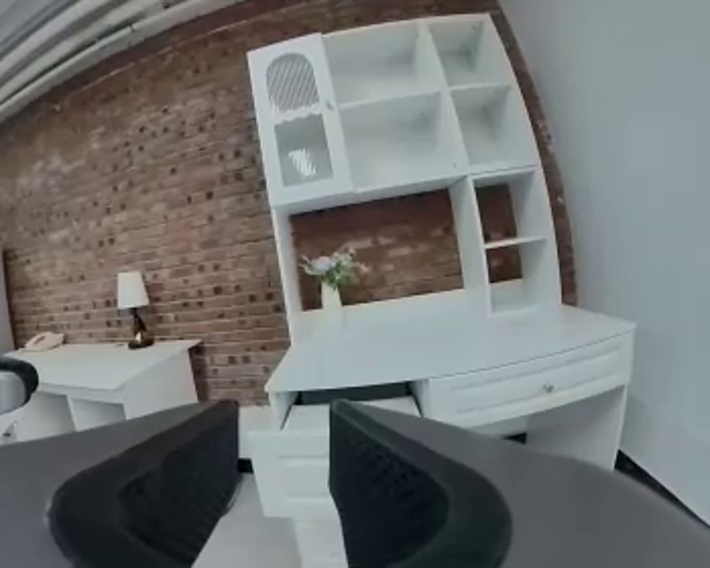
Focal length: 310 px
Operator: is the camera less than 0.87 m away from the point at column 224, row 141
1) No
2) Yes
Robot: 1) No
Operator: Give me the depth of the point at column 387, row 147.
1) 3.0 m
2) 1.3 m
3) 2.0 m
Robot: 2) 1.3 m
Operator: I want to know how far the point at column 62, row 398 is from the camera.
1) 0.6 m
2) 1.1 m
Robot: 2) 1.1 m
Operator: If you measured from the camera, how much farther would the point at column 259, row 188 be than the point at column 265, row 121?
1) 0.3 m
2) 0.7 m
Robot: 1) 0.3 m
